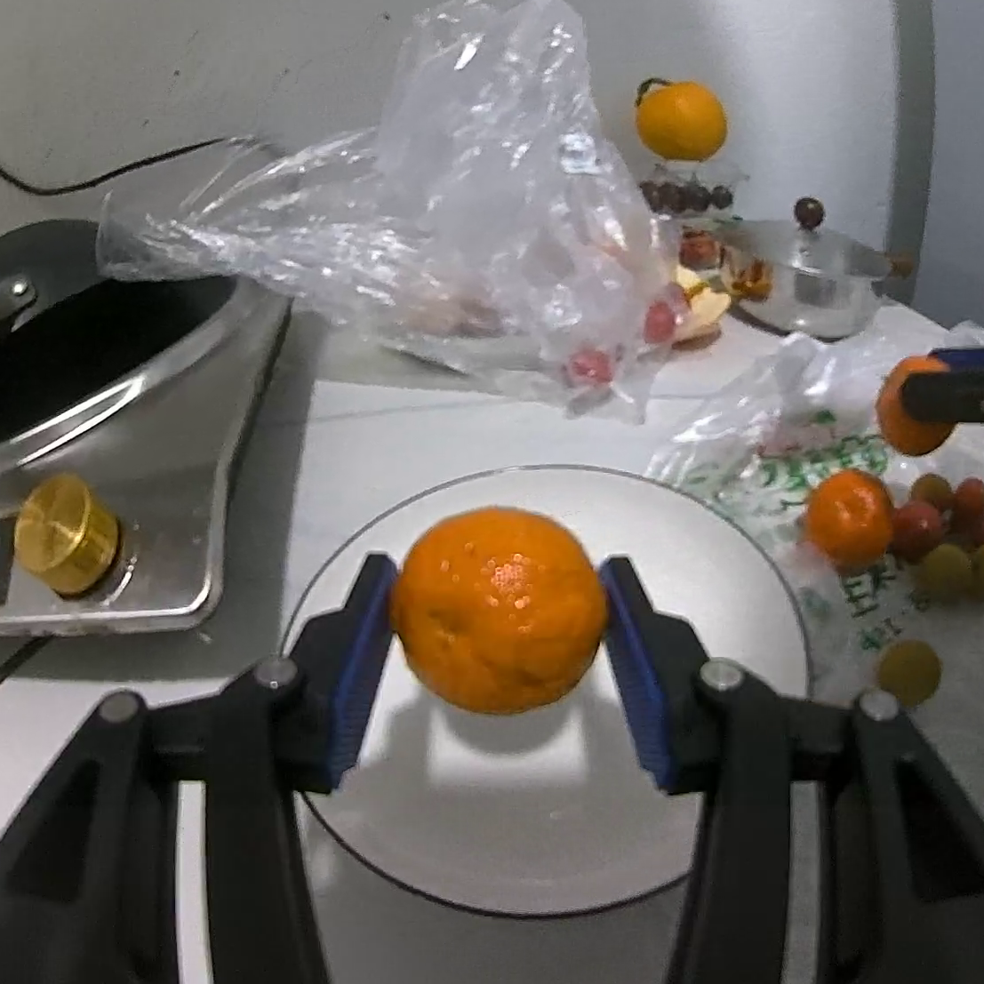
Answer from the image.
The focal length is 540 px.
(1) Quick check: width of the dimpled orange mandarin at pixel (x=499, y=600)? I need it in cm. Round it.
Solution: 4 centimeters.
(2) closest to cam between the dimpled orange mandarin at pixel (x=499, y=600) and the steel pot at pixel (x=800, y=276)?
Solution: The dimpled orange mandarin.
